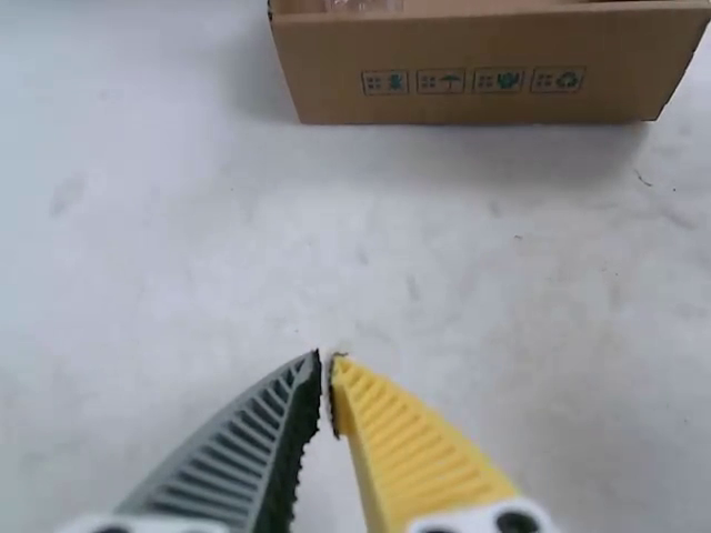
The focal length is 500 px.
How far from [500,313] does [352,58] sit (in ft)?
0.437

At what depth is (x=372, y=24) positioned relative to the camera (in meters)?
0.216

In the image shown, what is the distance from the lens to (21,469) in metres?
0.178

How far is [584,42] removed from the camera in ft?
0.659

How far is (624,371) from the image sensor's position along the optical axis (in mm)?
173

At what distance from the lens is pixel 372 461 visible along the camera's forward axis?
0.094 m

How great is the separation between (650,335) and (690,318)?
0.016 meters

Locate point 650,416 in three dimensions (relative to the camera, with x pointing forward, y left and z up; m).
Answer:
(0.165, -0.096, -0.049)

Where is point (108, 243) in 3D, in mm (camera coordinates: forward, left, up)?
(233, 116, 11)

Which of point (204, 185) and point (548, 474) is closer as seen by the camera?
point (548, 474)

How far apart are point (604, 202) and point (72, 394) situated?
0.225 metres

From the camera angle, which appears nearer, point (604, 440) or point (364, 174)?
point (604, 440)

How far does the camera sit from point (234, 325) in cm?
20.5

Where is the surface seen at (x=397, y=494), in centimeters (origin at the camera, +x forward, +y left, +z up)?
(8.5, -0.7, -3.8)

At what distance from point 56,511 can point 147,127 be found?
188 mm

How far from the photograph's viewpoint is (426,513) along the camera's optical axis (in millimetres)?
81

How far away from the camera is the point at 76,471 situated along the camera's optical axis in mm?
176

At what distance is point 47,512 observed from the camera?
6.64 inches

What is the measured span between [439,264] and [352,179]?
0.205ft

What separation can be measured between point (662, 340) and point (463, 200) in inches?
3.64
